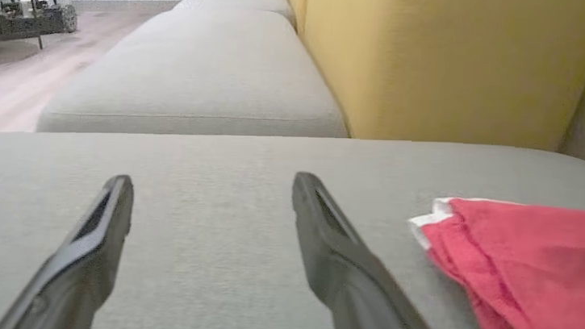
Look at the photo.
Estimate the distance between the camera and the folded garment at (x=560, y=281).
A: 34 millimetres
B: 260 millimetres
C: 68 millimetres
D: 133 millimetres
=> B
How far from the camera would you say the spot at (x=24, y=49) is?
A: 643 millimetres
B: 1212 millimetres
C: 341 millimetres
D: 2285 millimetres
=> D
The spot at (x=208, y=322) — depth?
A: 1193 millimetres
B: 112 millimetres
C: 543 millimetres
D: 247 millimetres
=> D
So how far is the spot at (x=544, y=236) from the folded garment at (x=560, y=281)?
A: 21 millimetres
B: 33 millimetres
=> B
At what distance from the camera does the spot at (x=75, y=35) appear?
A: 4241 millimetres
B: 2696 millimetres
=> B
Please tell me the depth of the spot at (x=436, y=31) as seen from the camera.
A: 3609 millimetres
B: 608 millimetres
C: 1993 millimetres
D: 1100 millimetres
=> B
